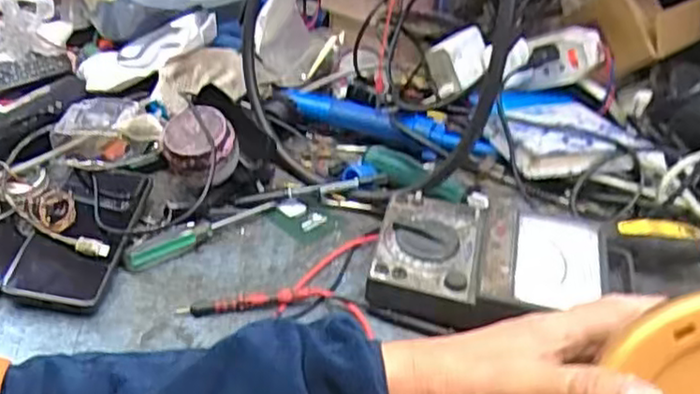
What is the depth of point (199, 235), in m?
0.584
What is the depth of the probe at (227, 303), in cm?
52.7
